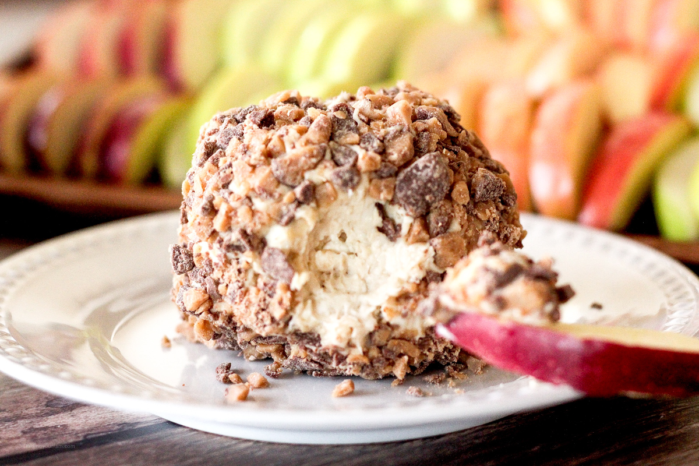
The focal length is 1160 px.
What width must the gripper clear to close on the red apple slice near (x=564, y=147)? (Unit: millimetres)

26 millimetres

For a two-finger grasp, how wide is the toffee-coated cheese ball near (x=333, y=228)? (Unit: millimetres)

98 millimetres

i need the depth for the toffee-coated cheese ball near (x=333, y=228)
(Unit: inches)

12.9 inches

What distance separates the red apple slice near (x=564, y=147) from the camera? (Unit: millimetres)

487 millimetres

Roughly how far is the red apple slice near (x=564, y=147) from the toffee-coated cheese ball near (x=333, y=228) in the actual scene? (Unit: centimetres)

18.8 centimetres

